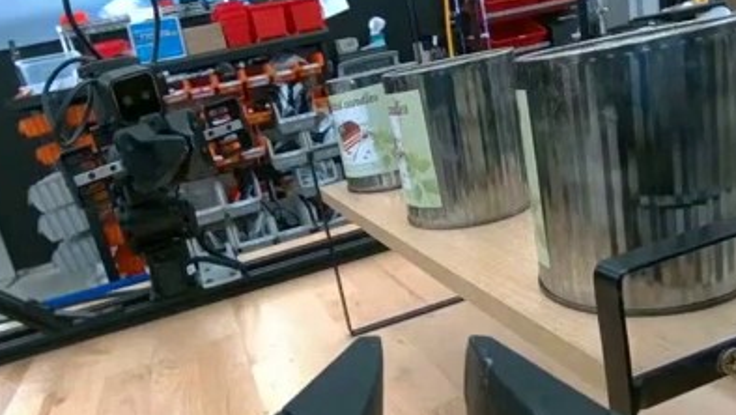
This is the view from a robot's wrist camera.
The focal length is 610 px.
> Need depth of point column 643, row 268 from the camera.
16.2 centimetres.
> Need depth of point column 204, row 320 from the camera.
70.6 centimetres.
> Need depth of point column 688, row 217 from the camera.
19.0 centimetres.
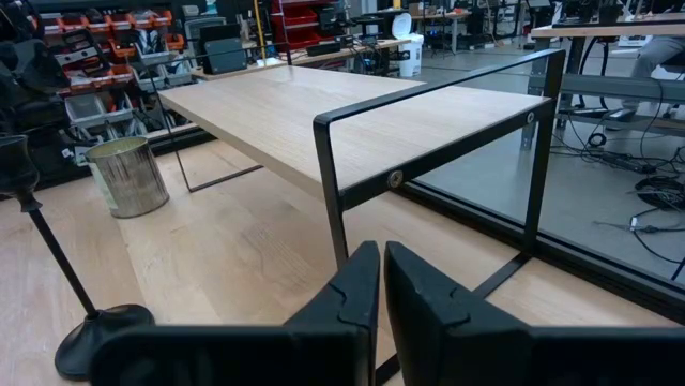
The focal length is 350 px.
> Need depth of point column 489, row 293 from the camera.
28.8 centimetres.
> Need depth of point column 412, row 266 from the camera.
8.5 centimetres.
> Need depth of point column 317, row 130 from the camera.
14.5 centimetres.
